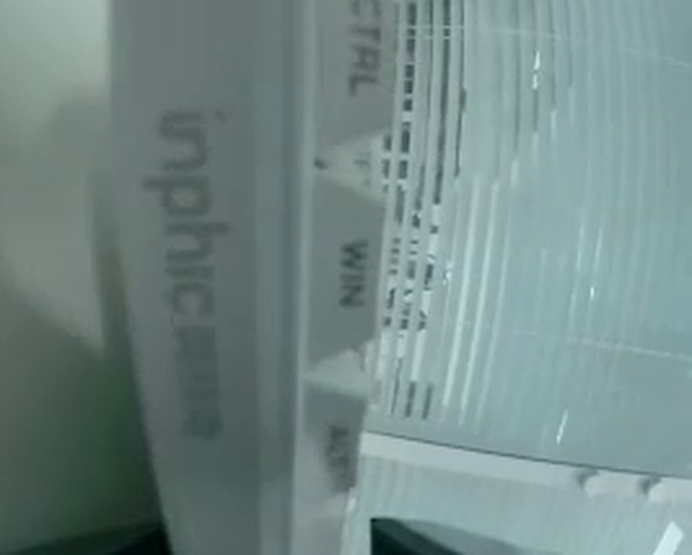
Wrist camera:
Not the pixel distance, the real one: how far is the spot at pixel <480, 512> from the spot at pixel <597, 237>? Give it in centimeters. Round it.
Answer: 38 centimeters
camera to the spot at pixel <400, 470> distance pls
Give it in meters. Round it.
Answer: 0.48 meters
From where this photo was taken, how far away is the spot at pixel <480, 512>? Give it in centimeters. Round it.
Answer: 46 centimeters
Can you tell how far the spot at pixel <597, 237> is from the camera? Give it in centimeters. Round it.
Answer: 43 centimeters
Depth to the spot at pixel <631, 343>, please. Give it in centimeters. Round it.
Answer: 43 centimeters
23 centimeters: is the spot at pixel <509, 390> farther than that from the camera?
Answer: yes
